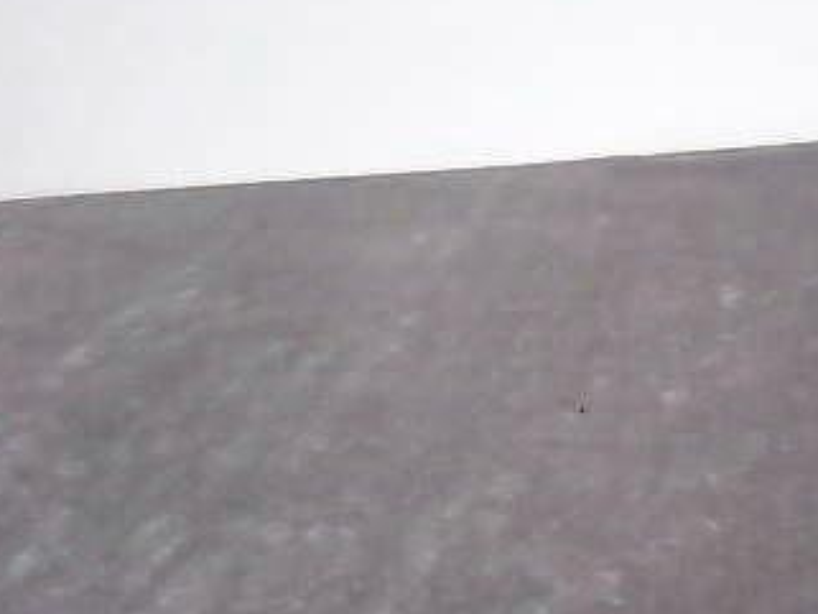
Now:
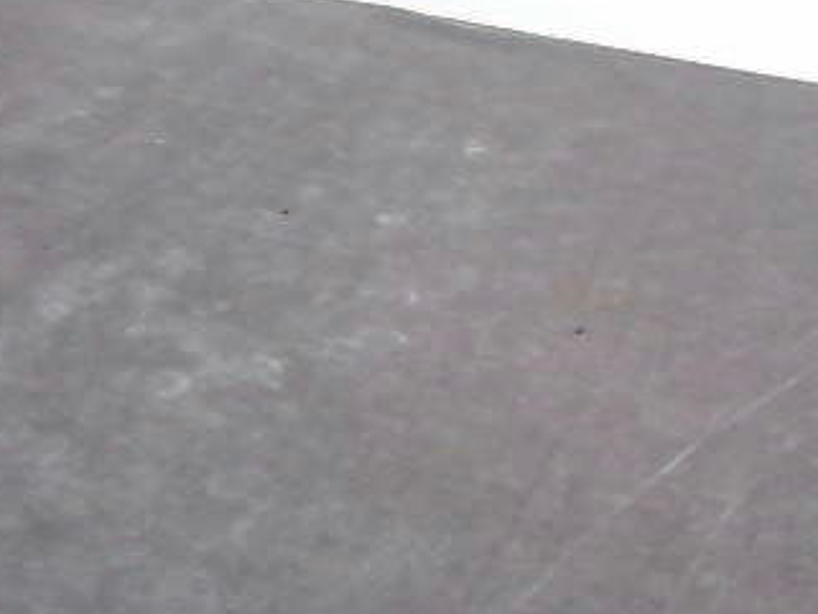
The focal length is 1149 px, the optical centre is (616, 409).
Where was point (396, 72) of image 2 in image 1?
[641, 228]
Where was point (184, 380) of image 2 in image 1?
[542, 610]
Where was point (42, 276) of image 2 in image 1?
[404, 526]
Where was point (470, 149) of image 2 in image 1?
[727, 296]
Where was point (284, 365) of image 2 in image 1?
[619, 577]
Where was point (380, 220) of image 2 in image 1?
[666, 398]
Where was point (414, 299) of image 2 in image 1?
[714, 479]
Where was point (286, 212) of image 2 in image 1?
[583, 411]
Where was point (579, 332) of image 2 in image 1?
out of view
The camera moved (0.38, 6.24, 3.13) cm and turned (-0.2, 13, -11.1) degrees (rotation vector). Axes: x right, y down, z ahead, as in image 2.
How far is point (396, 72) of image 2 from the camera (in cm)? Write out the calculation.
In image 1: (641, 228)
Lens distortion: small
Without the rotation = (641, 228) rotated by (0.2, -13, 11.1) degrees = (414, 203)
Disparity in y = 203 - 72 = 131 px
Pixels from centre = 203 - 409 = -206 px
Depth = (focal length * move down - pixels from centre * move ahead) / disparity = (1149 * 6.24 - (-206) * 3.13) / 131 = (7169.76 - (-644.78)) / 131 = 7814.54 / 131 = 59.7 cm
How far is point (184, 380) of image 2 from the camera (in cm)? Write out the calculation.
In image 1: (542, 610)
Lens distortion: small
Without the rotation = (542, 610) rotated by (0.2, -13, 11.1) degrees = (234, 570)
Disparity in y = 570 - 380 = 190 px
Pixels from centre = 570 - 409 = 161 px
Depth = (focal length * move down - pixels from centre * move ahead) / disparity = (1149 * 6.24 - 161 * 3.13) / 190 = (7169.76 - 503.93) / 190 = 6665.83 / 190 = 35.1 cm
